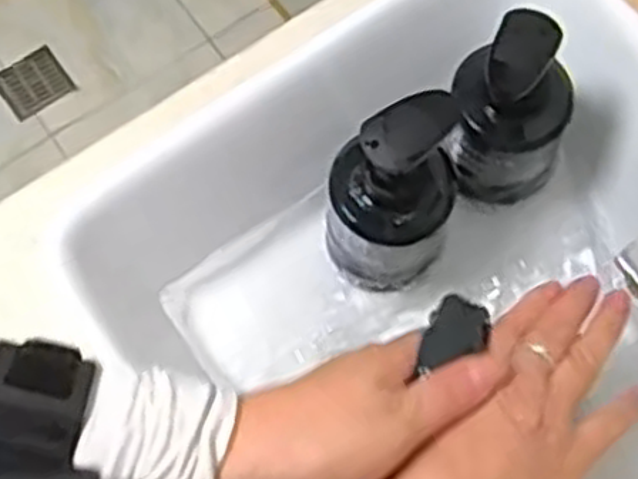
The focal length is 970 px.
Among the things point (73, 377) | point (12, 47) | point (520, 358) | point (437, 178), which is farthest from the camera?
point (12, 47)

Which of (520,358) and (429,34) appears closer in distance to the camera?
(520,358)

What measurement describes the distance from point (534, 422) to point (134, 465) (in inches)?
6.63

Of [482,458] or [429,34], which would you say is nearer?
[482,458]

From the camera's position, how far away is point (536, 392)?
423mm

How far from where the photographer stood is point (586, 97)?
1.952ft

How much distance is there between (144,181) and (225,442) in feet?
0.719

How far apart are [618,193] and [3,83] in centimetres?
123.8

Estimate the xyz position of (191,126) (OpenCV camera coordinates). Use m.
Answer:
(-0.071, -0.063, 0.542)

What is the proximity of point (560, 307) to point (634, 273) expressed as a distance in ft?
0.155

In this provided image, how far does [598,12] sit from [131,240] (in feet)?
1.029

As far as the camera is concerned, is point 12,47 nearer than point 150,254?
No

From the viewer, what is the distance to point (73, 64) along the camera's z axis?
1.606 metres

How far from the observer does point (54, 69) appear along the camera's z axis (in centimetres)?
160.2

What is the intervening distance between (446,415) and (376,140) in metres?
0.142

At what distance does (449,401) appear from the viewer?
15.84 inches

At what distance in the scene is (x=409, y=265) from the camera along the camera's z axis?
593 mm

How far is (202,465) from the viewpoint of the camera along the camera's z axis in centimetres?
35.8

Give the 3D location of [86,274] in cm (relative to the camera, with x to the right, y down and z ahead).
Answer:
(-12.9, 1.9, 54.9)

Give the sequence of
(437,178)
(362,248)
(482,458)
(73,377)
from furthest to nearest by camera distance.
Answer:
(362,248), (437,178), (482,458), (73,377)

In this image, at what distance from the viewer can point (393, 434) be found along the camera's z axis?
1.245ft

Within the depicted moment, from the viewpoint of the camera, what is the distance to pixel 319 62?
1.847 feet

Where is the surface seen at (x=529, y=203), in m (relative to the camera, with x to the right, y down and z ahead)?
(0.134, -0.023, 0.608)
